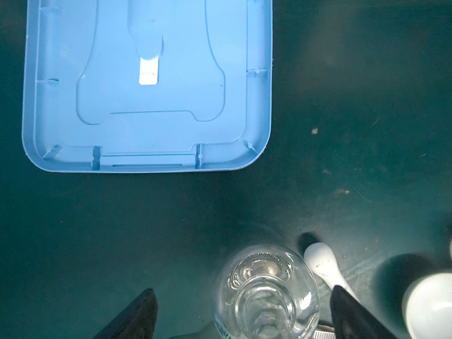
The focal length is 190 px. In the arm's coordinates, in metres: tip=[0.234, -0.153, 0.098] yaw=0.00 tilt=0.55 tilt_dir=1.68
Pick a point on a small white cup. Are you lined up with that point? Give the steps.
Small white cup: at (447, 309)
Where the gripper would land: (245, 250)
Gap right in the picture ~ 0.166 m
Gap up in the picture ~ -0.040 m
Picture right, in the arm's axes = (cos(yaw), sin(yaw)) = (cos(0.00), sin(0.00)) = (1.000, 0.000)
Picture up, in the arm's axes = (-sin(yaw), cos(yaw)) = (0.000, 1.000)
Move = gap right * picture right + gap up * picture up = 0.166 * (1.000, 0.000) + (-0.040) * (0.000, 1.000) = (0.166, -0.040) m
Goal = tip + move = (0.234, -0.153) + (0.166, -0.040) = (0.400, -0.193) m
Length of the move = sqrt(0.166**2 + (-0.040)**2) = 0.171 m
Lined up (within 0.02 m)? 0.171 >= 0.02, so no
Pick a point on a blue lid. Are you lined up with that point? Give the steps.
Blue lid: at (147, 75)
Where the gripper would land: (245, 250)
Gap right in the picture ~ -0.094 m
Gap up in the picture ~ 0.159 m
Picture right, in the arm's axes = (cos(yaw), sin(yaw)) = (cos(0.00), sin(0.00)) = (1.000, 0.000)
Picture up, in the arm's axes = (-sin(yaw), cos(yaw)) = (0.000, 1.000)
Move = gap right * picture right + gap up * picture up = -0.094 * (1.000, 0.000) + 0.159 * (0.000, 1.000) = (-0.094, 0.159) m
Goal = tip + move = (0.234, -0.153) + (-0.094, 0.159) = (0.140, 0.006) m
Length of the move = sqrt((-0.094)**2 + 0.159**2) = 0.185 m
Lined up (within 0.02 m)? 0.185 >= 0.02, so no
